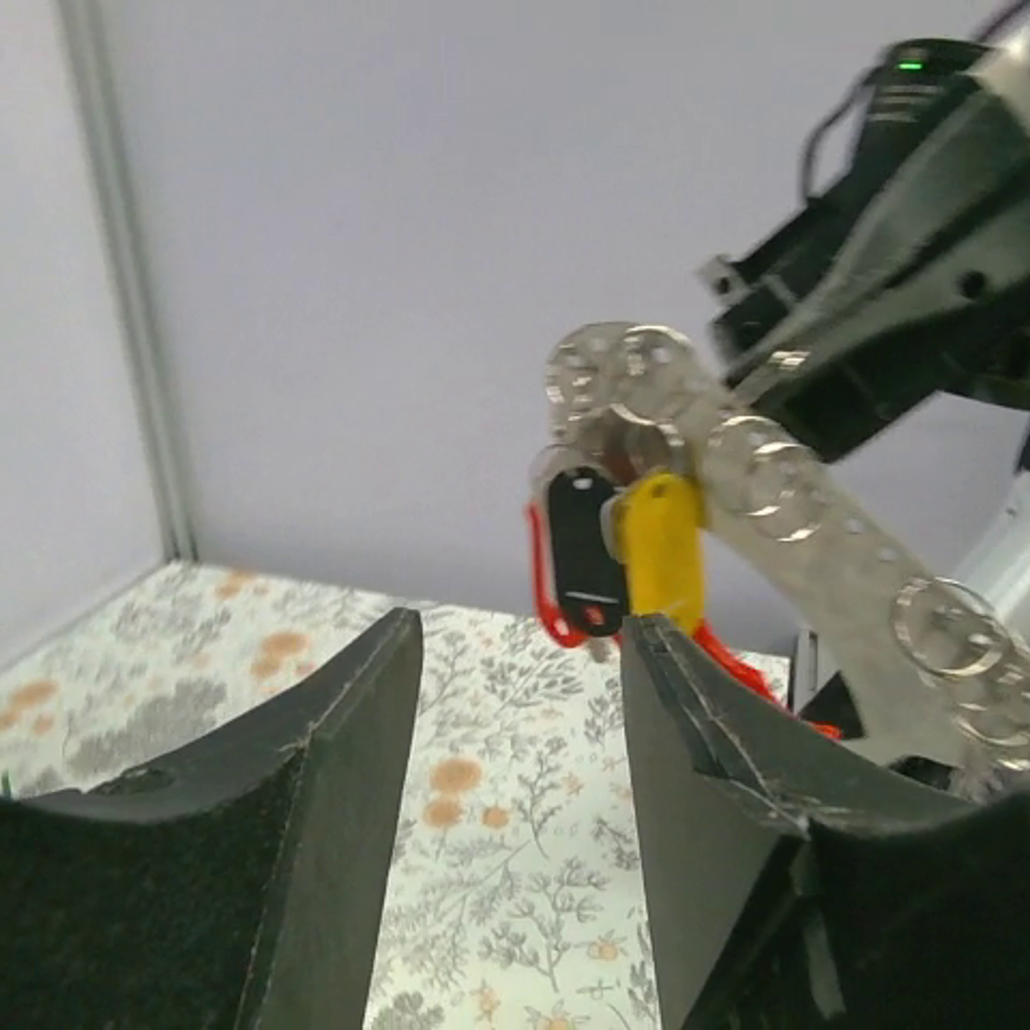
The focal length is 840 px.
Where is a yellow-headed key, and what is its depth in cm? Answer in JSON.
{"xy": [657, 520], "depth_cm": 19.5}
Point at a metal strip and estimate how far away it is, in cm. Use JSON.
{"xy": [91, 86], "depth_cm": 80.9}
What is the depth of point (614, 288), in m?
0.76
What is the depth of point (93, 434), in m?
0.89
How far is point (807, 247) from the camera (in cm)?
25.3
